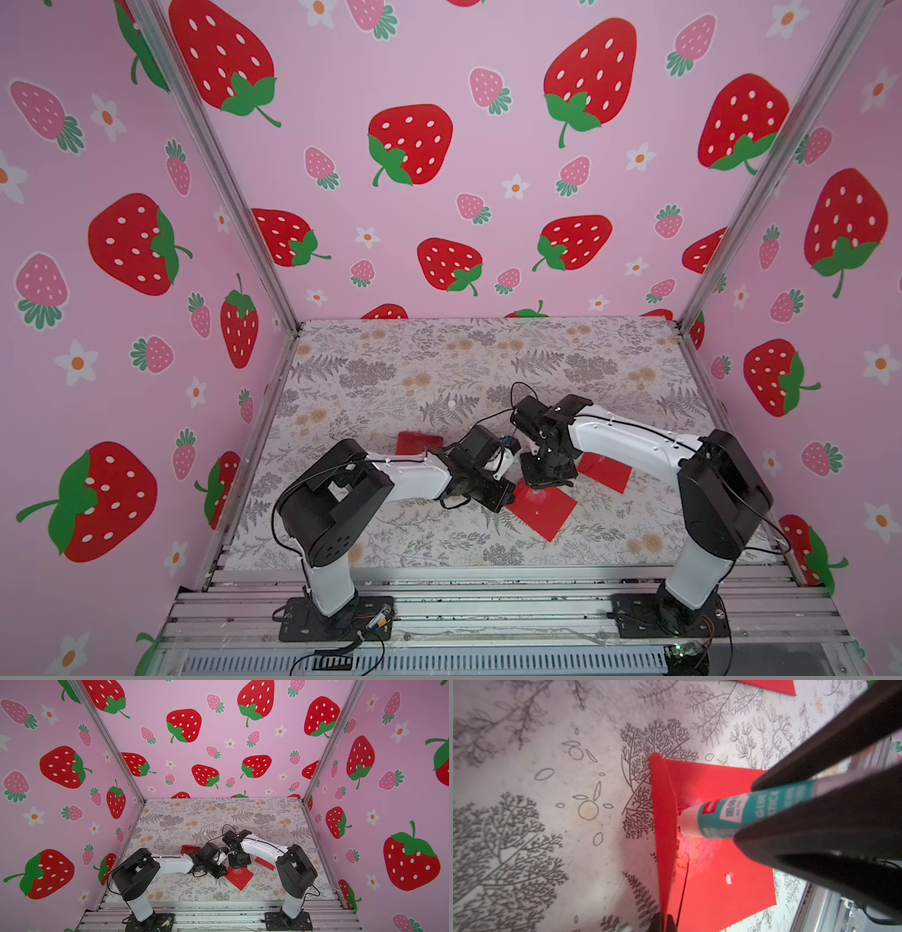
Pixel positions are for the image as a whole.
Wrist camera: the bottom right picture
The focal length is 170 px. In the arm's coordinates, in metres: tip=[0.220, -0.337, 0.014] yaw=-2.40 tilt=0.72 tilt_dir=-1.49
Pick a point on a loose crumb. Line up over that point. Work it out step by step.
Loose crumb: at (728, 878)
Spot straight below the gripper: (664, 917)
Offset right in the image ≈ 0.050 m
Offset up in the image ≈ 0.015 m
Image right, in the arm's axes = (cos(yaw), sin(yaw)) = (cos(-2.40), sin(-2.40)) = (-0.737, -0.675)
Image up, in the arm's axes = (-sin(yaw), cos(yaw)) = (0.675, -0.737)
Move = offset right · image right + offset up · image up = 0.050 · (-0.737, -0.675) + 0.015 · (0.675, -0.737) = (-0.027, -0.045) m
Goal = tip + move = (0.220, -0.337) + (-0.027, -0.045) = (0.193, -0.382) m
Distance to move = √((-0.027)² + (-0.045)²) = 0.052 m
Already lined up (within 0.02 m)? 0.052 ≥ 0.02, so no
